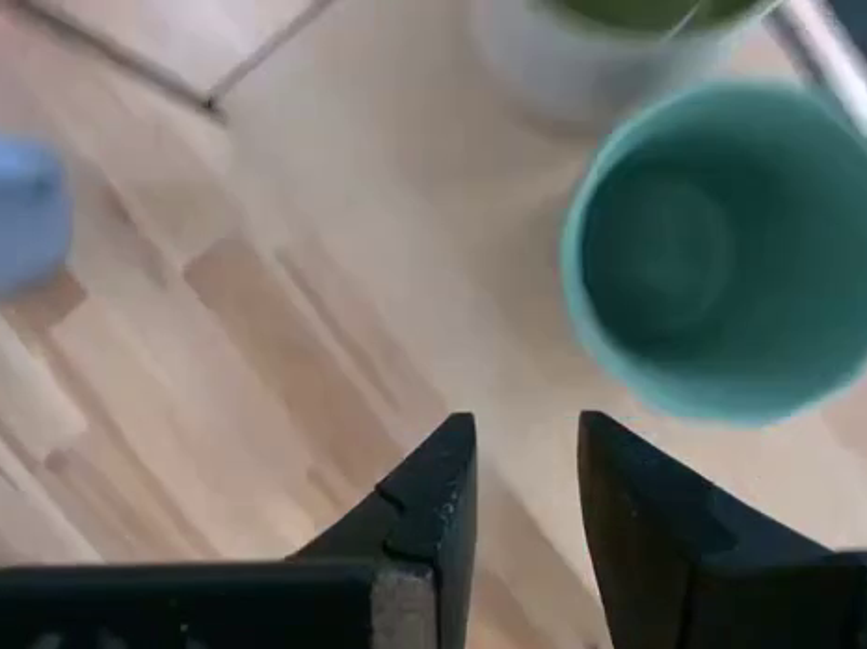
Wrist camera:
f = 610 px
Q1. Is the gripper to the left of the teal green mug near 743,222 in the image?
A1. Yes.

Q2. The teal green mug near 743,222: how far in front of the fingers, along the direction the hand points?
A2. 13.1 centimetres or so.

